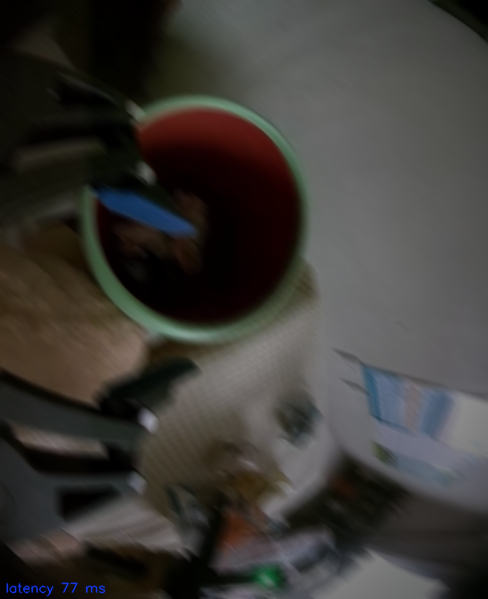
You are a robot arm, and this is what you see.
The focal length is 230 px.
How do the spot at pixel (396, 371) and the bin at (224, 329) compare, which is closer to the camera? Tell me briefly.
The bin at (224, 329) is closest.
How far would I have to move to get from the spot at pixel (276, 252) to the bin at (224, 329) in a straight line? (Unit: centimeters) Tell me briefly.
It comes to 12.2 cm.
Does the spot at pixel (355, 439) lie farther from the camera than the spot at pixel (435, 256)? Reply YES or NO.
YES
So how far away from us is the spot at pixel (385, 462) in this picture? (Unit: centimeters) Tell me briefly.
That's 103.6 cm.
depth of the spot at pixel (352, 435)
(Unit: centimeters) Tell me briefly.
Estimated at 108.8 cm.
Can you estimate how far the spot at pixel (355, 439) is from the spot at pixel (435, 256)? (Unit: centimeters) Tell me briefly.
129.1 cm or so.
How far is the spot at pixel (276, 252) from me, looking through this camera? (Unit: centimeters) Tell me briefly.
Roughly 27.6 cm.
